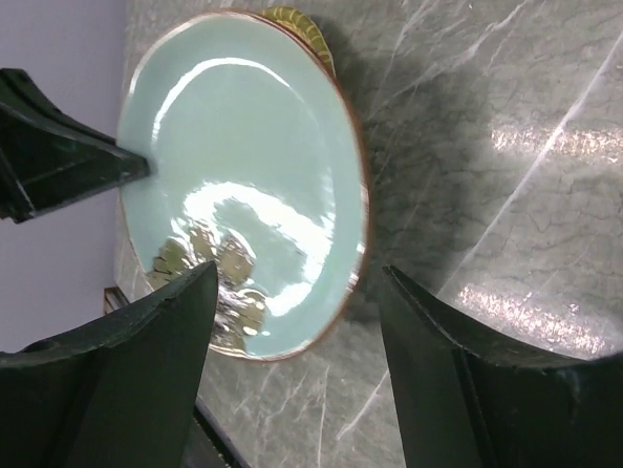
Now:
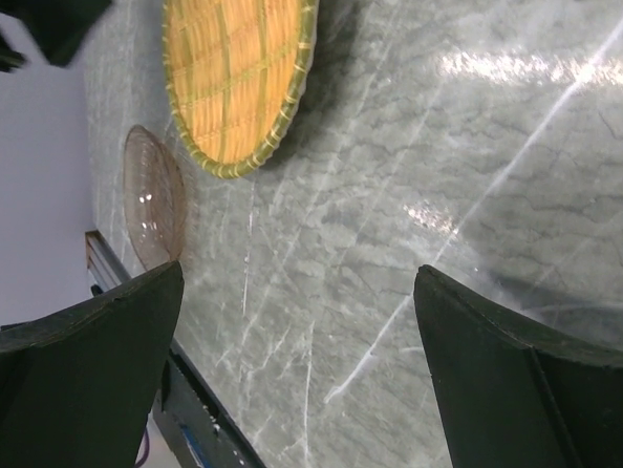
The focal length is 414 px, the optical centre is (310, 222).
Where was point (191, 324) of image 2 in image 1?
[211, 375]
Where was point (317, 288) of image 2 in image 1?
[331, 338]
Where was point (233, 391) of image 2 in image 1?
[250, 437]
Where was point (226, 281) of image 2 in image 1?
hidden
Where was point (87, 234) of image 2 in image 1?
[106, 290]
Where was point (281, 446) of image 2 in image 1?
out of view
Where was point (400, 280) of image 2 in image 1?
hidden
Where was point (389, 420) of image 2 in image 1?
[392, 450]
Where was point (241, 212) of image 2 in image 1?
hidden
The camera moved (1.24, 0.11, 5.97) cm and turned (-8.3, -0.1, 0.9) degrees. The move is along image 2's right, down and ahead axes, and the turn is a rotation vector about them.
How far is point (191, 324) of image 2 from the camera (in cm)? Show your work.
In image 1: (211, 375)
Lens distortion: small
Corrected for the turn = (211, 375) rotated by (8.3, 0.1, -0.9) degrees = (218, 311)
Shift in x = 218 − 191 = 27 px
Pixels from centre = 218 − 310 = -92 px
Depth = (focal length × move right − pixels from centre × move ahead) ÷ shift = (414 × 1.24 − (-92) × 5.97) ÷ 27 = (513.36 − (-549.24)) ÷ 27 = 1062.6 ÷ 27 = 39.4 cm
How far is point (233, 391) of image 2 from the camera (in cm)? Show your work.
In image 1: (250, 437)
Lens distortion: small
Corrected for the turn = (250, 437) rotated by (8.3, 0.1, -0.9) degrees = (257, 367)
Shift in x = 257 − 233 = 24 px
Pixels from centre = 257 − 310 = -53 px
Depth = (focal length × move right − pixels from centre × move ahead) ÷ shift = (414 × 1.24 − (-53) × 5.97) ÷ 24 = (513.36 − (-316.41)) ÷ 24 = 829.77 ÷ 24 = 34.6 cm
